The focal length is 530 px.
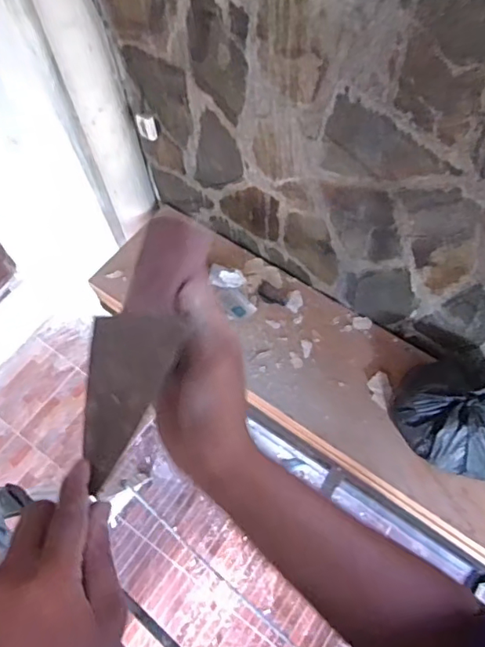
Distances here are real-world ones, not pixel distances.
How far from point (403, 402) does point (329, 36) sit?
64.6cm

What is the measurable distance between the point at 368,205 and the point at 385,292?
0.23m

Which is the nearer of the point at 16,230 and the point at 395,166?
the point at 395,166

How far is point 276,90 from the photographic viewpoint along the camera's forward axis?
847mm

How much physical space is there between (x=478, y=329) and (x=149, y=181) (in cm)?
84.6

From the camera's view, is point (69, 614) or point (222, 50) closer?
point (69, 614)

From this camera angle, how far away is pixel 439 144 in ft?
2.45

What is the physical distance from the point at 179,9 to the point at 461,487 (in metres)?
0.99

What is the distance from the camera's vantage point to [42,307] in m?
2.46

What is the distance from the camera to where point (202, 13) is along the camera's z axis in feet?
2.73

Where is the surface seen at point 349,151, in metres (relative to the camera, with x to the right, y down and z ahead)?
(0.172, -0.277, 0.857)

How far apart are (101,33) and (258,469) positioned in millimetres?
940

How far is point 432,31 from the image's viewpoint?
0.64 m

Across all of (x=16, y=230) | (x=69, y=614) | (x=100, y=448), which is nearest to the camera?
(x=69, y=614)

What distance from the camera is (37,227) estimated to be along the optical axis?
7.418 feet

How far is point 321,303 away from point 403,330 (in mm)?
192

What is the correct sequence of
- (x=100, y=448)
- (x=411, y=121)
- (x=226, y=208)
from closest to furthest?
(x=100, y=448) < (x=411, y=121) < (x=226, y=208)

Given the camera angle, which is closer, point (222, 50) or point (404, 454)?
point (222, 50)

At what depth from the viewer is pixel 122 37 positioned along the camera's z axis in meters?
0.99

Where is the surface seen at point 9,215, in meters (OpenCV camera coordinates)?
(-0.958, -0.445, 2.166)

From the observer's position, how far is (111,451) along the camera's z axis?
1.036 feet

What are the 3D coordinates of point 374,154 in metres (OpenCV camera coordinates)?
(0.206, -0.264, 0.831)

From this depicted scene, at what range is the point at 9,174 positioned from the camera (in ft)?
6.78
